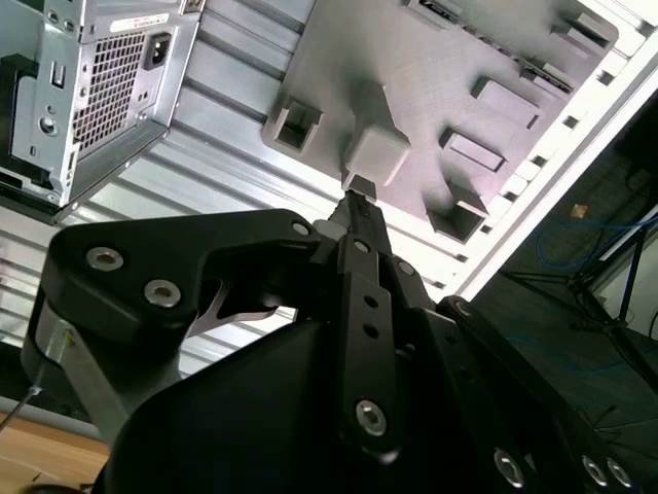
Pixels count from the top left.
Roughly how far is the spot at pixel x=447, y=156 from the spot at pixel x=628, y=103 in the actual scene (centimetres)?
15.2 cm

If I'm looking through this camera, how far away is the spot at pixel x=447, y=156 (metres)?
0.360 m

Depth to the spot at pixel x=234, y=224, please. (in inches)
4.1 in

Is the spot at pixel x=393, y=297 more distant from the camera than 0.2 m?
no

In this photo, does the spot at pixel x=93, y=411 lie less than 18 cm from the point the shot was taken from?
yes

